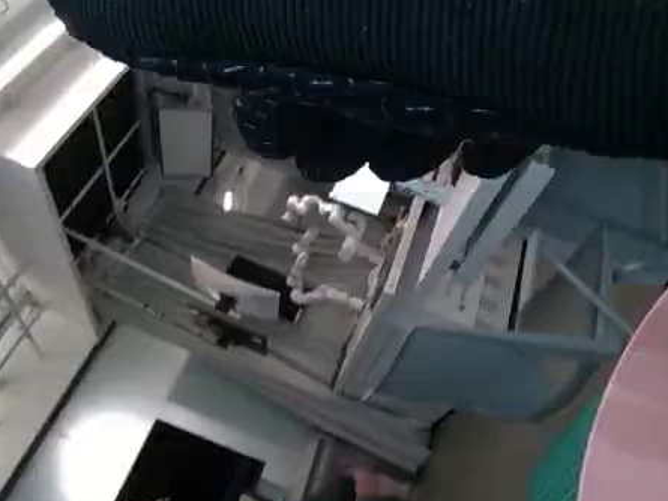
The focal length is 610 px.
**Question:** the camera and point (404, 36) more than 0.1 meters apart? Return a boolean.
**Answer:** false

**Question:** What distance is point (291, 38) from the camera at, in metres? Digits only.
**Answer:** 0.080

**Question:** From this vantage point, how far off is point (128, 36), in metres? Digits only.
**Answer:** 0.090

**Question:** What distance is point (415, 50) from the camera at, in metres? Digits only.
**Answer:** 0.076

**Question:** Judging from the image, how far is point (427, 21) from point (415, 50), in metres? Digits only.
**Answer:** 0.004

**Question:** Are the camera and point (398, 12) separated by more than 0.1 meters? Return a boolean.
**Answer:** false

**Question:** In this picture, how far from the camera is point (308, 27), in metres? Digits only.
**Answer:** 0.079

